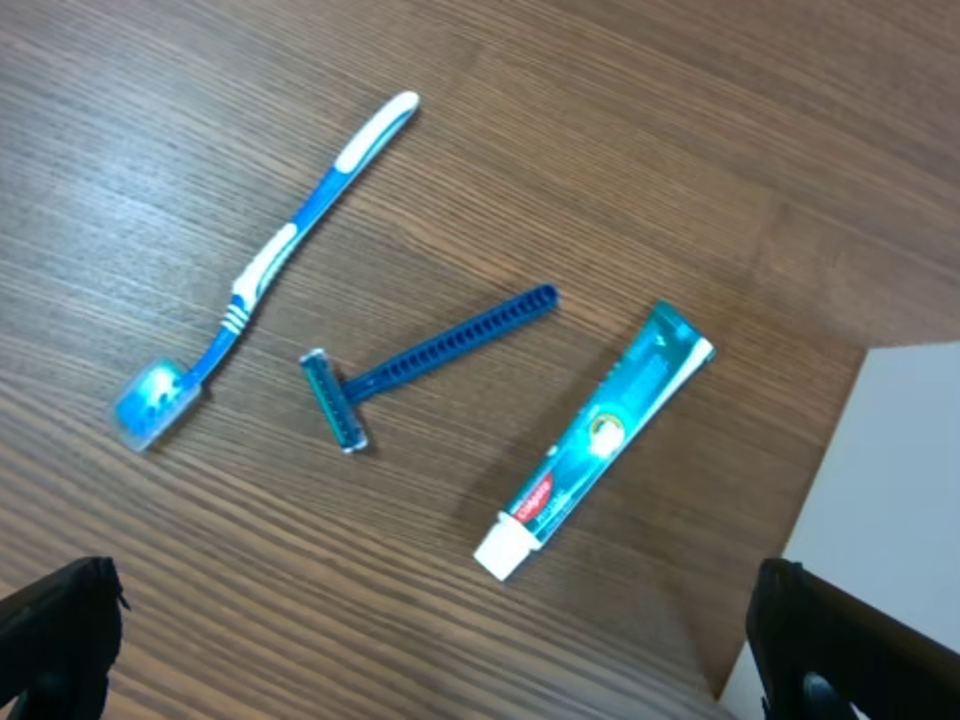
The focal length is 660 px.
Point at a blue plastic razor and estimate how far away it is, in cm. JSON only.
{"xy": [533, 303], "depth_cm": 28.5}
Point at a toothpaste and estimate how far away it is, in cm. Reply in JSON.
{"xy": [668, 353], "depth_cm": 29.4}
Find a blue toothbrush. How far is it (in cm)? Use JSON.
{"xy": [162, 390], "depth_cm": 26.0}
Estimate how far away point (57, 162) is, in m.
0.270
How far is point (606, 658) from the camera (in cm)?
29.0
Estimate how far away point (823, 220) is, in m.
0.319
